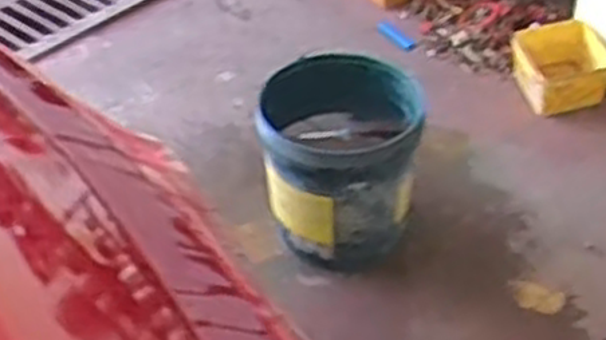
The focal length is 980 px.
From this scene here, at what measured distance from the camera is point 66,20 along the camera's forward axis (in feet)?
9.180

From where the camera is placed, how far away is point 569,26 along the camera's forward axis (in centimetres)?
252.3

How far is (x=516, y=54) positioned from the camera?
2.492 metres

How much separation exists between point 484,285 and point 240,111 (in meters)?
0.833

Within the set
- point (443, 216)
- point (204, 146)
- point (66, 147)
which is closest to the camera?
point (66, 147)

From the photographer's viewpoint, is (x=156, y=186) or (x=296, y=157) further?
(x=296, y=157)

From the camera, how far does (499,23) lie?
8.626 feet

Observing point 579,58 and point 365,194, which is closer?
point 365,194

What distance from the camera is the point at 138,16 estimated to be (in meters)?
2.819

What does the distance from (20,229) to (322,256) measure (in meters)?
0.792

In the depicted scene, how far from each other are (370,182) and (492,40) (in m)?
0.904

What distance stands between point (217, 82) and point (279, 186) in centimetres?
68.1

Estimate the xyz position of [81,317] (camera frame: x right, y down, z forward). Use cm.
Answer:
(-24.8, 16.6, 112.3)

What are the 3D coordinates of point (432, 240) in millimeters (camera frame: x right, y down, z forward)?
(265, 144, 1997)

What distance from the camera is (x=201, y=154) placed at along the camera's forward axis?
7.671ft

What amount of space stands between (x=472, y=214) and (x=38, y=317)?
1.073 meters

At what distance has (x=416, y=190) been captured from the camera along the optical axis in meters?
2.024

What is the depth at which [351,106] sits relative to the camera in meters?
1.937

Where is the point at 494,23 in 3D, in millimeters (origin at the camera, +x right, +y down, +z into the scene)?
(520, -400, 2630)

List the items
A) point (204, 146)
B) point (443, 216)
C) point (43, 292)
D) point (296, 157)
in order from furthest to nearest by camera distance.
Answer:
point (204, 146), point (443, 216), point (296, 157), point (43, 292)

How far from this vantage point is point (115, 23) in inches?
110.37

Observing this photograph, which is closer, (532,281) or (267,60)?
(532,281)

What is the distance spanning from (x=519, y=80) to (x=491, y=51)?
0.121 metres
